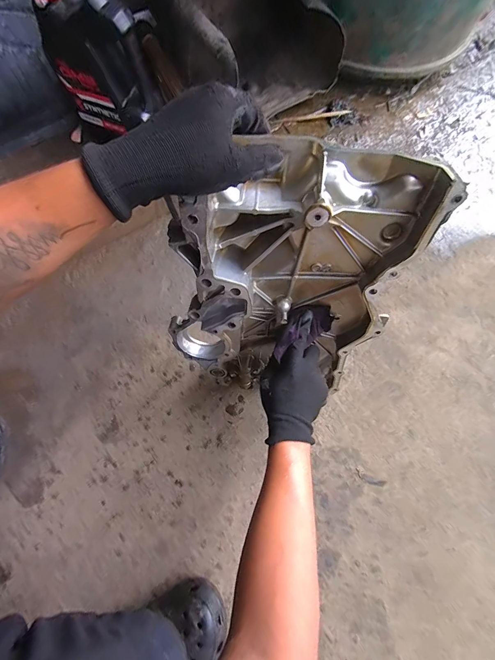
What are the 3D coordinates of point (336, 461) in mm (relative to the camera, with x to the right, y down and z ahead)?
(160, 238, 527)

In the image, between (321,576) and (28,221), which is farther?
(321,576)

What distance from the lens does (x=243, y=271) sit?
36.2 cm

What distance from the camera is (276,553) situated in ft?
0.961

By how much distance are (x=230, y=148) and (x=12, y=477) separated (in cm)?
63.7

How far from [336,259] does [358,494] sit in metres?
0.412

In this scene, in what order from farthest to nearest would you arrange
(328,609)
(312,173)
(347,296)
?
(328,609)
(347,296)
(312,173)

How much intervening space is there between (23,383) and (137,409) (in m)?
0.235

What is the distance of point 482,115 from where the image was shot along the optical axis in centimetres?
81.1

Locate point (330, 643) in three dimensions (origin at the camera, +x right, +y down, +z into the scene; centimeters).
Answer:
(12.5, 47.2, 44.1)

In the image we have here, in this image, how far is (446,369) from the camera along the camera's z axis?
0.577 m

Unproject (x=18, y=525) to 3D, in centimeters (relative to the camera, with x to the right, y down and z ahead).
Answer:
(-38.7, 33.0, 49.4)

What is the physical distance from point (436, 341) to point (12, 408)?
0.841 meters

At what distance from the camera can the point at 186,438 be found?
0.530m

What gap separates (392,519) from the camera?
0.498 meters

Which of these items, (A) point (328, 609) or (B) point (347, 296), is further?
(A) point (328, 609)

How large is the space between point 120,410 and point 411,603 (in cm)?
58.3

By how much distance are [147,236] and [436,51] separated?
0.890m

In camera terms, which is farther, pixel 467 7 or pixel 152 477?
pixel 467 7

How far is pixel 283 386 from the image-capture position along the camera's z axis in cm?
40.2

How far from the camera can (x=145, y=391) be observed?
1.854ft

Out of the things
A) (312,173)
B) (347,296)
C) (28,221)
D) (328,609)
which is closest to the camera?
(28,221)

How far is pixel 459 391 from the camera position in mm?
564
